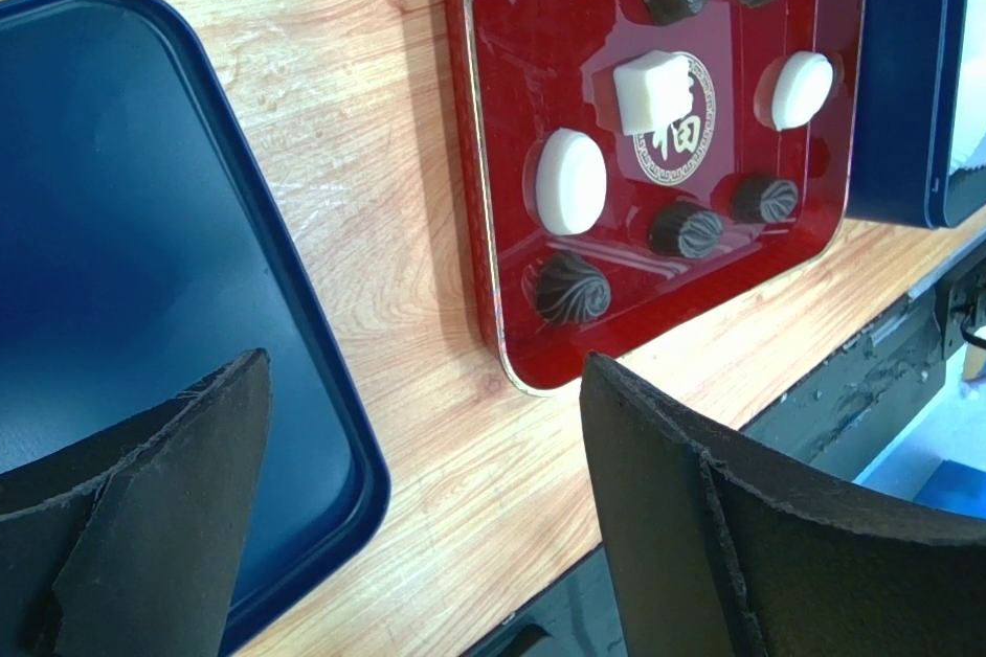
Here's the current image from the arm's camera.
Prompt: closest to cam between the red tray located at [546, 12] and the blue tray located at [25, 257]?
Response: blue tray

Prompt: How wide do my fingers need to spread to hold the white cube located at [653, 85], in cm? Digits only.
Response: 3.0

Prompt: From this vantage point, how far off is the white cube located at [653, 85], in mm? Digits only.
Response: 256

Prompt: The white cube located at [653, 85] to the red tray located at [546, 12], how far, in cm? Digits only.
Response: 5.1

